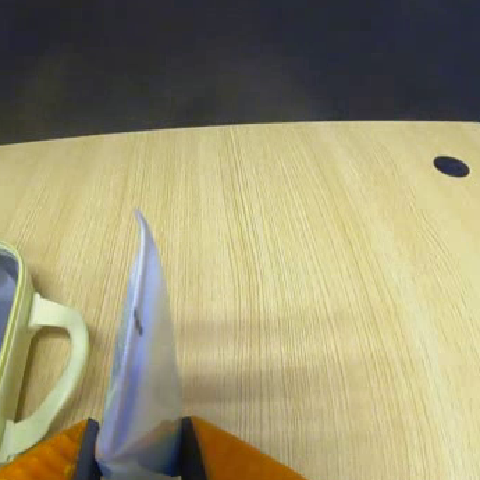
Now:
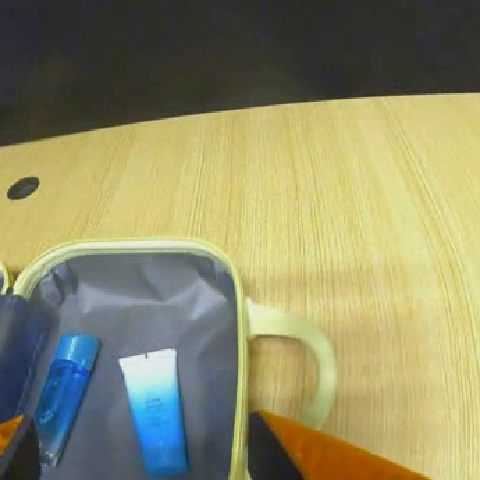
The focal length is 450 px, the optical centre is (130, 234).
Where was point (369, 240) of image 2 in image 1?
[175, 251]
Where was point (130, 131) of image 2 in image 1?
out of view
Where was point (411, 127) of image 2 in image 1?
[249, 151]
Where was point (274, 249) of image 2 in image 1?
[87, 257]
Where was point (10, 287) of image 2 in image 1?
out of view
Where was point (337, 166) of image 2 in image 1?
[164, 185]
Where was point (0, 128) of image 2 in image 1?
out of view
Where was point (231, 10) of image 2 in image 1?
[78, 41]
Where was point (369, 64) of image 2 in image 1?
[211, 92]
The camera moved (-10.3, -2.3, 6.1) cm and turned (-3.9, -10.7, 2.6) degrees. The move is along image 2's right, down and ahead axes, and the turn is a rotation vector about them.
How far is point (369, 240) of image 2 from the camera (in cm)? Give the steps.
Same point in image 1: (175, 251)
Lens distortion: too large to triangulate
Estimated depth ≈ 41.2 cm
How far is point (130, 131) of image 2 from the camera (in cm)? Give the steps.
Same point in image 1: out of view, so can't triangulate
Estimated depth ≈ 70.6 cm
